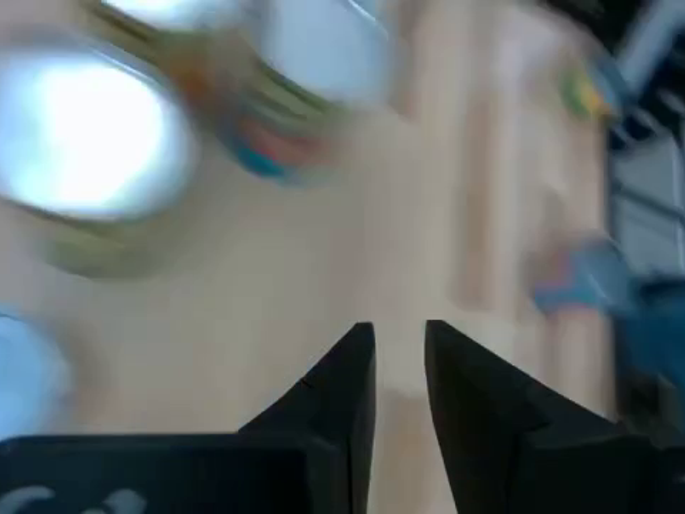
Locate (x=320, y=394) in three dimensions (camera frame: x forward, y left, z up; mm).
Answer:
(69, 3, -21)

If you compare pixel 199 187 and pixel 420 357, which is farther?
pixel 420 357

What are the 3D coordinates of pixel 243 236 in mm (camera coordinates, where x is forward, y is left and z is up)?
(304, 65, 13)

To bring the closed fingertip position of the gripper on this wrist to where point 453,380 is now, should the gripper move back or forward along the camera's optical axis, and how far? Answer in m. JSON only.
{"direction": "back", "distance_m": 0.027}

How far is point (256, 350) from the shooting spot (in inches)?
11.29

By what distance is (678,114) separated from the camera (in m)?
0.634

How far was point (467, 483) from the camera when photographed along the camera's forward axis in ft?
0.252

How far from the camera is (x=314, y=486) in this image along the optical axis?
3.6 centimetres

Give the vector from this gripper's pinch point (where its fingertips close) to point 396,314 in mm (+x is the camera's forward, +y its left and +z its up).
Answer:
(237, -27, -23)

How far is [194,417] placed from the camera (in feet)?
0.875

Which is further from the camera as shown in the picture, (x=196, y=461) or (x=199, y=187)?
(x=199, y=187)

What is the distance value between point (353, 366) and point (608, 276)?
1.180 ft

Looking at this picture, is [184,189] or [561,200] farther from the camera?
[561,200]

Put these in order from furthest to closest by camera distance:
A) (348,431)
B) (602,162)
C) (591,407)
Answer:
1. (602,162)
2. (591,407)
3. (348,431)

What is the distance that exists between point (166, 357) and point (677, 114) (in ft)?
2.390

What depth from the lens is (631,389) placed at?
0.393m

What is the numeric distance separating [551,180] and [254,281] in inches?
12.41

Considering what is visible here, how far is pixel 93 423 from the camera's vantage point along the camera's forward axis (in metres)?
0.247

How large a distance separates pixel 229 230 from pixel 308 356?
98mm

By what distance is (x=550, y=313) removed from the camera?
402 mm

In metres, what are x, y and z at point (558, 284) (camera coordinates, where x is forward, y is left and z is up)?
(0.375, -0.178, -0.023)

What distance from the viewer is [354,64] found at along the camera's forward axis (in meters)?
0.214

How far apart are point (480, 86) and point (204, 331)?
1.125ft

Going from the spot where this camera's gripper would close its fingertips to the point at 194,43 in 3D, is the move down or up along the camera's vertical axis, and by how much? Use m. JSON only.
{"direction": "up", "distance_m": 0.110}

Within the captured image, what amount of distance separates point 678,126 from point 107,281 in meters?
0.759

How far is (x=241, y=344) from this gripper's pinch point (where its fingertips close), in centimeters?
19.3

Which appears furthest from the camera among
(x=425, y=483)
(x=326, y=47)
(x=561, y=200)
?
(x=561, y=200)
